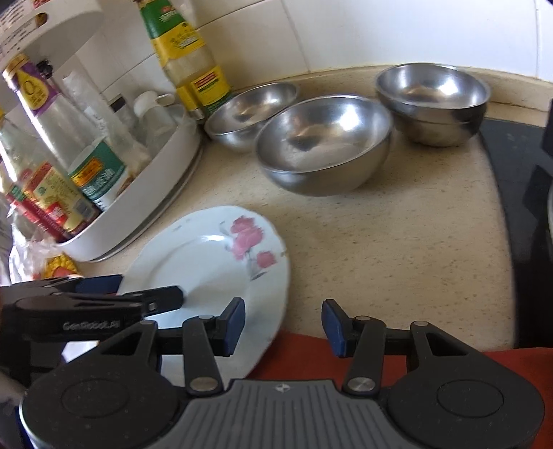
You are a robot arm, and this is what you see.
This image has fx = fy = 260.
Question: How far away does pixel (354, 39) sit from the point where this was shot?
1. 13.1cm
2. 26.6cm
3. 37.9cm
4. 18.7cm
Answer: 2. 26.6cm

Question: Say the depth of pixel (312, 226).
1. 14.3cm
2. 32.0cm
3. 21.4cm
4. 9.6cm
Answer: 3. 21.4cm

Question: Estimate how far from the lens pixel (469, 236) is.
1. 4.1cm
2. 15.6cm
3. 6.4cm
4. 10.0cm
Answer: 2. 15.6cm

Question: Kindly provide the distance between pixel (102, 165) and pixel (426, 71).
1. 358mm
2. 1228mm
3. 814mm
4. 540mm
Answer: 1. 358mm

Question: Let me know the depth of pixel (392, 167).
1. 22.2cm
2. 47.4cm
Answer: 1. 22.2cm

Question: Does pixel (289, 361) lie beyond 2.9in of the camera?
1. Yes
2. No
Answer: 1. Yes

